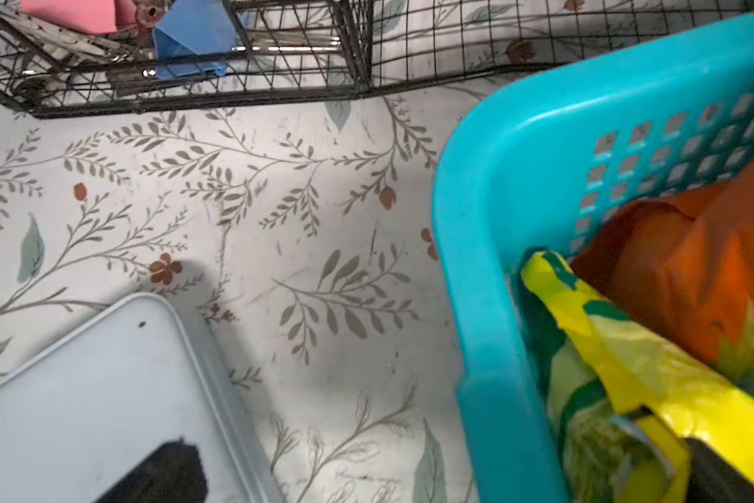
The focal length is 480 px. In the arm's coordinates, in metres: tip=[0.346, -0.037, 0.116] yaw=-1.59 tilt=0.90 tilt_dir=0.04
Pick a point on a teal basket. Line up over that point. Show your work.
Teal basket: pixel (650, 121)
Spot straight below the gripper: (442, 443)
Error right in the picture ≈ 0.064 m
Error up in the picture ≈ 0.078 m
Picture right, in the arm's axes = (cos(yaw), sin(yaw)) = (cos(-1.59), sin(-1.59)) = (-0.019, -1.000)
Picture up, in the arm's axes = (-sin(yaw), cos(yaw)) = (1.000, -0.019)
Move = error right * picture right + error up * picture up = 0.064 * (-0.019, -1.000) + 0.078 * (1.000, -0.019) = (0.077, -0.065) m
Target = tip + move = (0.346, -0.037) + (0.077, -0.065) = (0.423, -0.102) m
Length of the move = sqrt(0.077^2 + (-0.065)^2) = 0.101 m
Lined up before moving (within 0.02 m)? 0.101 >= 0.02, so no
